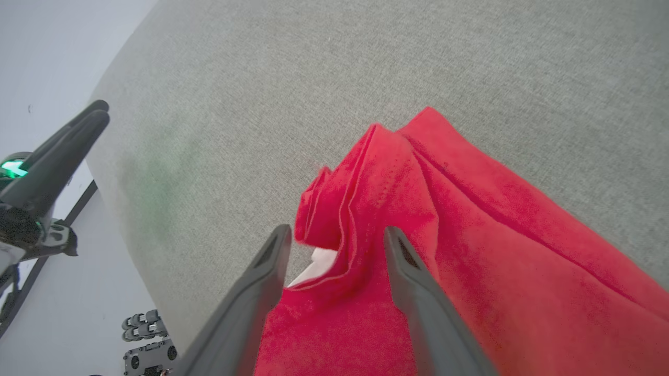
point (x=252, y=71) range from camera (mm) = 227
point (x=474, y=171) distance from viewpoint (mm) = 126
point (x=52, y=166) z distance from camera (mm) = 154
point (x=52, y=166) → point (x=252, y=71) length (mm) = 156
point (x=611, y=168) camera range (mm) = 121
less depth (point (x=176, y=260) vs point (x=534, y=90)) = point (x=534, y=90)
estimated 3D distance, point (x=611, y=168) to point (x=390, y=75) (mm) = 131
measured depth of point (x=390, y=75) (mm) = 176
